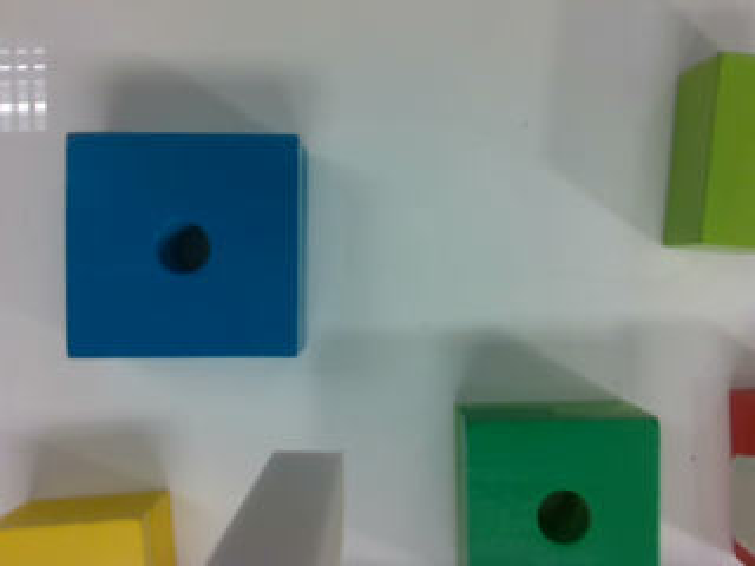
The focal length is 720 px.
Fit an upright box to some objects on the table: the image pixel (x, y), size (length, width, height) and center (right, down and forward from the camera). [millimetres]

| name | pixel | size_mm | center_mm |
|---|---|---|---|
| blue block | [178, 244] | [71, 67, 30] | [-58, -11, 236] |

